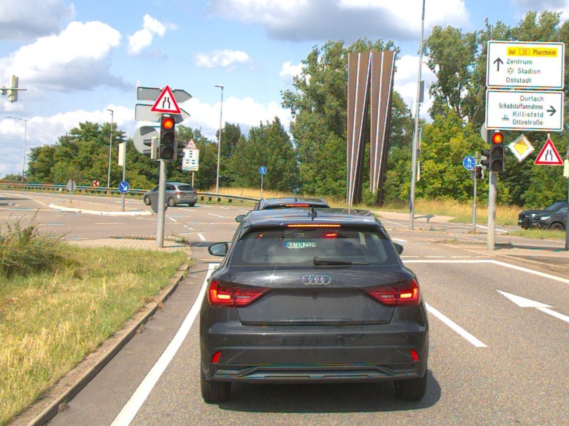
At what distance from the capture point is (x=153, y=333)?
9.18 metres

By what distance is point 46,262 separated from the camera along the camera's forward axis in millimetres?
12754

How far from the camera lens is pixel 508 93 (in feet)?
76.3

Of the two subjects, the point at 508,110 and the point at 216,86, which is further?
the point at 216,86

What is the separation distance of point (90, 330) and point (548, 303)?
672 centimetres

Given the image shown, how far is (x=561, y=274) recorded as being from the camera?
51.7 ft

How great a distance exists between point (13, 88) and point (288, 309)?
1416 inches

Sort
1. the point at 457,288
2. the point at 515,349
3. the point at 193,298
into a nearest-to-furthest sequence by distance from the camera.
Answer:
the point at 515,349 → the point at 193,298 → the point at 457,288

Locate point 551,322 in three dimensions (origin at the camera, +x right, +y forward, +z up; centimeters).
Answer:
(334, 1002, -131)

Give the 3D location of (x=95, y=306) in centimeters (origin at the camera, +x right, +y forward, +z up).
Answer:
(-223, 973, -106)

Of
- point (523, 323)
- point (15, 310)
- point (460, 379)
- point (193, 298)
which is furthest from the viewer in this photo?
point (193, 298)

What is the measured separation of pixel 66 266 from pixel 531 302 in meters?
7.94

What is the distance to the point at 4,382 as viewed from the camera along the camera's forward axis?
6072 mm

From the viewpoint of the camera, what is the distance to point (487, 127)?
22984mm

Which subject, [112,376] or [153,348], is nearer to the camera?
[112,376]

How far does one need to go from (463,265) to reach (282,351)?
41.2 feet

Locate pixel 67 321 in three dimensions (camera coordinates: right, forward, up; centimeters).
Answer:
(-227, 863, -108)

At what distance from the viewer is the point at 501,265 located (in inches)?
692

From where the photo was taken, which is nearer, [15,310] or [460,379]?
[460,379]

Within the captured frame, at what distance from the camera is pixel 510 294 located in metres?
12.7

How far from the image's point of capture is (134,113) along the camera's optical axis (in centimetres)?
2205

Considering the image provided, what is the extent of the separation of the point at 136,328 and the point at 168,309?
1947 mm

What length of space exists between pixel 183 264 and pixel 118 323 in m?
7.85
